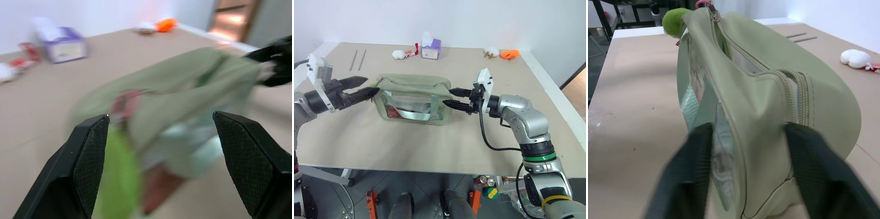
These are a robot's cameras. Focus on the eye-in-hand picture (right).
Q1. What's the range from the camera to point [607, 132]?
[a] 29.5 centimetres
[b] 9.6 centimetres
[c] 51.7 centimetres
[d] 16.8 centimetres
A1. a

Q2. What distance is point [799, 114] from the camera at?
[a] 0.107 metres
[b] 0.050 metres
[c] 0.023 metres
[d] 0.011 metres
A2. a

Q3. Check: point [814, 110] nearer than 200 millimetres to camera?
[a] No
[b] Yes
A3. b

